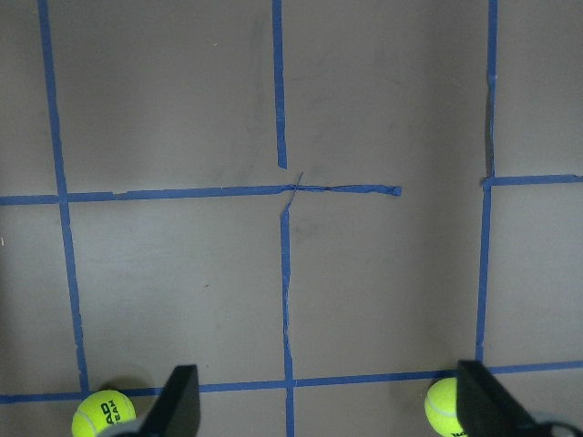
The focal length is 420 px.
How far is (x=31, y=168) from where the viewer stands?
461 mm

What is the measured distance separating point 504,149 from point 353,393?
1.124 ft

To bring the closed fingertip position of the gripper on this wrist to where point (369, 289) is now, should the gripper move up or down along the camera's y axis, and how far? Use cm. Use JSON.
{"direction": "down", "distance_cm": 2.6}

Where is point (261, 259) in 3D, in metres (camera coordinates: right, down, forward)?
(-0.036, 0.046, 0.491)

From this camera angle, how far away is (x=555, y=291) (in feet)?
1.70

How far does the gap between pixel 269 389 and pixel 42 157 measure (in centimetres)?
37.1

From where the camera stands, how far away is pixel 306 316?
50.5 cm

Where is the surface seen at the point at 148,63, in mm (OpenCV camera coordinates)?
(-155, -168, 452)

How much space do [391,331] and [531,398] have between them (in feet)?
0.68

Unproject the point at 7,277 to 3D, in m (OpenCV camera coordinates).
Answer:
(-0.323, 0.065, 0.477)

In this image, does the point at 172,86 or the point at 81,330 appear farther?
the point at 81,330

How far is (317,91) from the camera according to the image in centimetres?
46.6

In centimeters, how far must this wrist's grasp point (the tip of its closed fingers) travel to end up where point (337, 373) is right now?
38.3

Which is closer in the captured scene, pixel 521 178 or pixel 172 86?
pixel 172 86

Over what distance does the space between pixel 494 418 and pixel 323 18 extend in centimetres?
43.4

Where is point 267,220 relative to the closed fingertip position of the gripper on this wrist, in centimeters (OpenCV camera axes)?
(-4.1, -5.7, 32.4)

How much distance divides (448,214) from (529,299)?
152mm

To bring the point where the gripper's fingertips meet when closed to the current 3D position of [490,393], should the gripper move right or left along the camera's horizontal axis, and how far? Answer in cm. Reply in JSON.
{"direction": "right", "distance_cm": 4.4}

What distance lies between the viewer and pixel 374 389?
52.4 centimetres

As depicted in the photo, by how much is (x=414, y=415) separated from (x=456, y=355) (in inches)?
3.69

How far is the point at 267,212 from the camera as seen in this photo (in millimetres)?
483

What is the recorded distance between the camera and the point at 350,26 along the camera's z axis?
458 mm

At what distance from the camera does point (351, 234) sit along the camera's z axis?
49.3 centimetres

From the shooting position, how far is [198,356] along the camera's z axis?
0.50 meters
